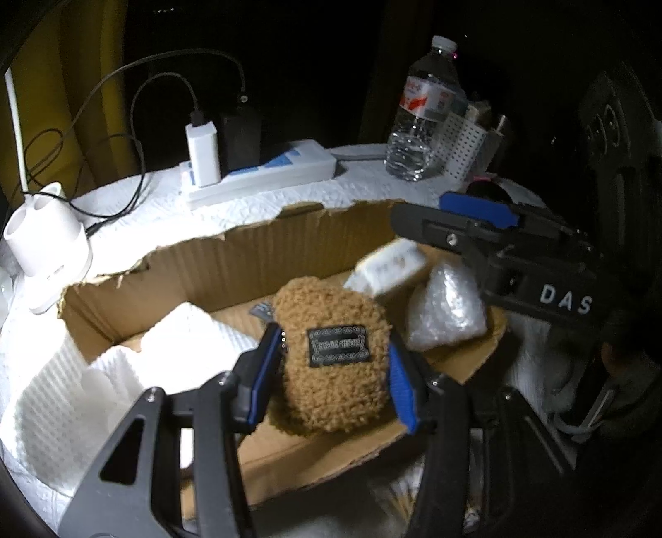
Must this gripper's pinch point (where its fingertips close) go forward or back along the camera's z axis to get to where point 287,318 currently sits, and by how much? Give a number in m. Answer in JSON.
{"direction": "back", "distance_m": 0.022}

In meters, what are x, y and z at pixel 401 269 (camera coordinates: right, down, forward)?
(0.041, 0.001, 0.142)

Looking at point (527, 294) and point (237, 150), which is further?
point (237, 150)

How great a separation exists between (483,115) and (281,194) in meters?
0.338

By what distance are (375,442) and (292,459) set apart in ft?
0.161

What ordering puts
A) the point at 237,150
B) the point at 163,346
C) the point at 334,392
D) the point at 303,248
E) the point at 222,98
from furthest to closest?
the point at 222,98 > the point at 237,150 > the point at 303,248 > the point at 163,346 > the point at 334,392

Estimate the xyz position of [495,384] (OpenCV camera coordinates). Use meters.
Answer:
(0.149, 0.106, 0.175)

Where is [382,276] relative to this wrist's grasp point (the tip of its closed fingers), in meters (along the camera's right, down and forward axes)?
(0.030, -0.029, 0.009)

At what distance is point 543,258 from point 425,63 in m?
0.310

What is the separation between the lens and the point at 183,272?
0.445 feet

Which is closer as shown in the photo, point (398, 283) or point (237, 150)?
point (398, 283)

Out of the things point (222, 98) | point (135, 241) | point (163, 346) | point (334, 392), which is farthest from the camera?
point (222, 98)

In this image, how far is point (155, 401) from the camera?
0.195 feet

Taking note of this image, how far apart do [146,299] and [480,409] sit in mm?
181

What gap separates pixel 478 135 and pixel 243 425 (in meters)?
0.439

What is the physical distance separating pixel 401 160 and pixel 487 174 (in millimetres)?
190

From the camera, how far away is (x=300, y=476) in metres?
0.075

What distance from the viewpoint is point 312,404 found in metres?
0.086

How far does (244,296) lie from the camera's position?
0.178 metres

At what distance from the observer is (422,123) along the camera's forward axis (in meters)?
0.280

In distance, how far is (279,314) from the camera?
0.368 ft

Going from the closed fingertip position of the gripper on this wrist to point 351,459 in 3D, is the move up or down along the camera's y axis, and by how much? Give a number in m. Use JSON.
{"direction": "down", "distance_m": 0.039}

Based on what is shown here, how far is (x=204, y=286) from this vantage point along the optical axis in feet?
0.494

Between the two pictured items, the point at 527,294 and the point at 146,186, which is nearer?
the point at 527,294

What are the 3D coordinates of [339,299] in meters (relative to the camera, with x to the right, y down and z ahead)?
(0.004, 0.014, 0.110)

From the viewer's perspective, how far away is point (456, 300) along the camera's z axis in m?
0.133

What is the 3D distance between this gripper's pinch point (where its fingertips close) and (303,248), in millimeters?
68
